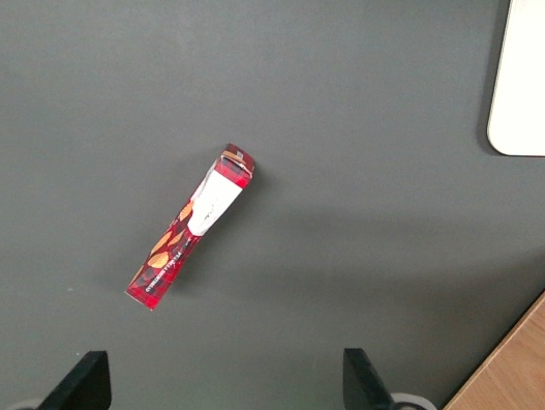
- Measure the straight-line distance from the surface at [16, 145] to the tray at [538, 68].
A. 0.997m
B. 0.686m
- B
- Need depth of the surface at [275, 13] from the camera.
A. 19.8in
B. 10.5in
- A
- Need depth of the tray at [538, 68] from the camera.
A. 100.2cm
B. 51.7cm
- B
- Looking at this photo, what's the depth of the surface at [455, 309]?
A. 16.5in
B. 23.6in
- B
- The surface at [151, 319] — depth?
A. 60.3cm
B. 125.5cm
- A
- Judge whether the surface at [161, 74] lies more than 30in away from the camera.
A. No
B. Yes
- A
